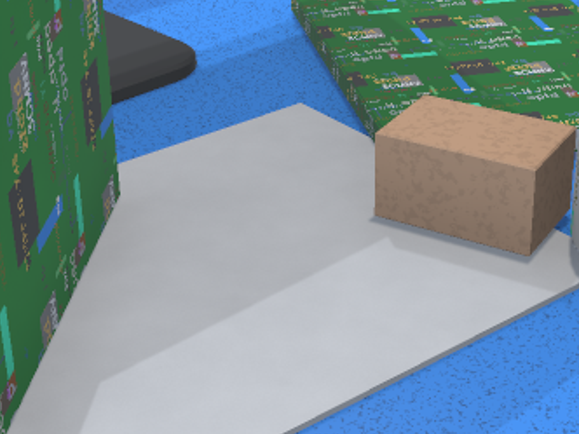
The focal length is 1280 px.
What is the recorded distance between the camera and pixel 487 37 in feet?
2.27

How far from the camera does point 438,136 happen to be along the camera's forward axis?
52.0 centimetres

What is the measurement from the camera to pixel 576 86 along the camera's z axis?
630mm

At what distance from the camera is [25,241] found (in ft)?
1.42
